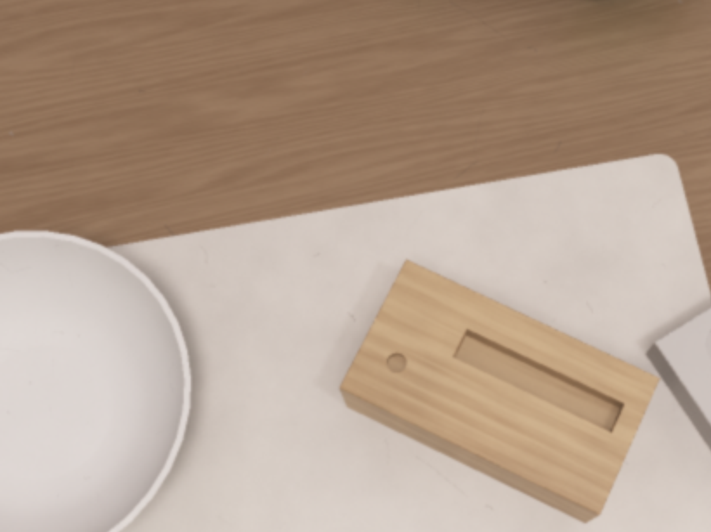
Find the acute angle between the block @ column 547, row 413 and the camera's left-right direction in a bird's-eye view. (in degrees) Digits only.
27
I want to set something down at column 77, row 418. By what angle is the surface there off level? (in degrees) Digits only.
0
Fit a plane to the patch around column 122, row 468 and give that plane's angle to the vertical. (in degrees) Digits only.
54
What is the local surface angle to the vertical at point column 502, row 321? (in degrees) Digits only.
90
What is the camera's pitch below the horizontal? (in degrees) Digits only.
73
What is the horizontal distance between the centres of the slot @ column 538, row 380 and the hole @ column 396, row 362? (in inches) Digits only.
3
